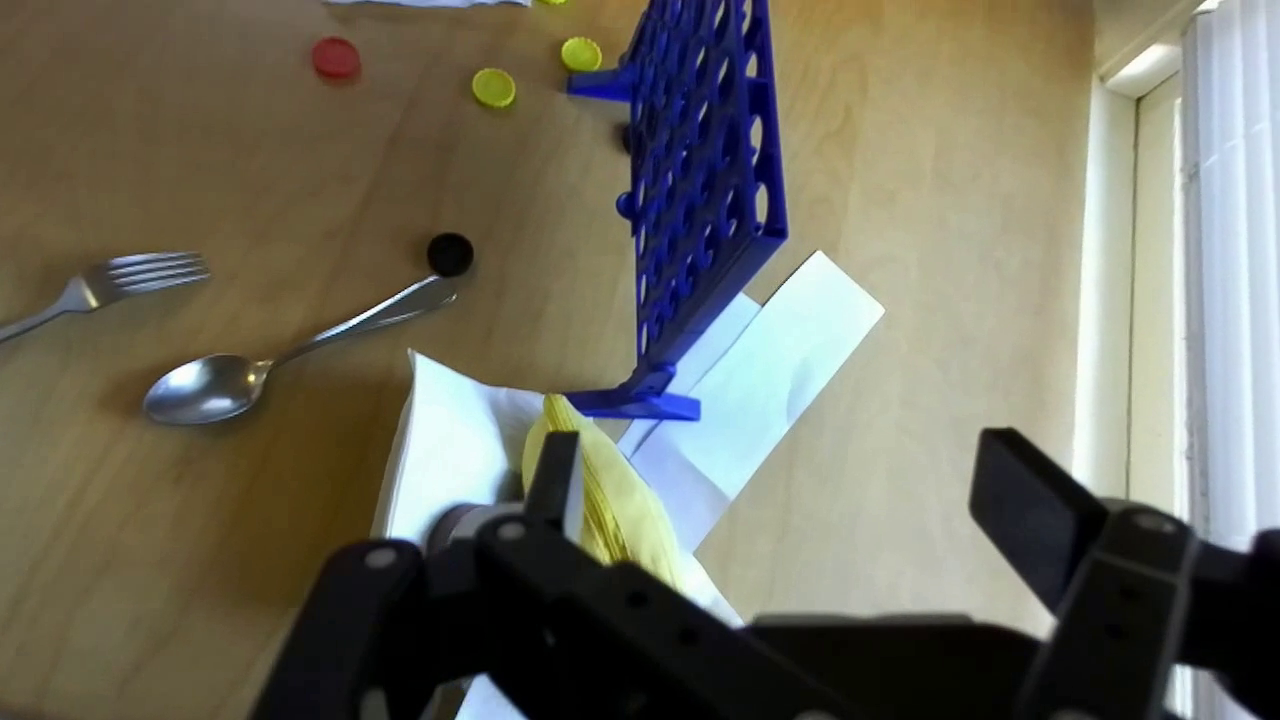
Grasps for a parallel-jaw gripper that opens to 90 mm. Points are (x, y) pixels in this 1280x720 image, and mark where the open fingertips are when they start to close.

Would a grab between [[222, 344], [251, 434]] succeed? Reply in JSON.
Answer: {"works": true}

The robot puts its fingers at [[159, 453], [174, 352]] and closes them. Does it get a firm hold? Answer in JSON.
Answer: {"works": true}

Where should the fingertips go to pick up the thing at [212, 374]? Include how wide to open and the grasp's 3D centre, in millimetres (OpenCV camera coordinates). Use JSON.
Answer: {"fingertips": [[203, 352], [233, 438]], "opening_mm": 59, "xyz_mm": [-259, 19, 445]}

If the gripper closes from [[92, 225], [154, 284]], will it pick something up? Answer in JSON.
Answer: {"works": false, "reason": "finger_hits_object"}

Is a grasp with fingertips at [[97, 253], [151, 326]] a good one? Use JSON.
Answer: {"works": true}

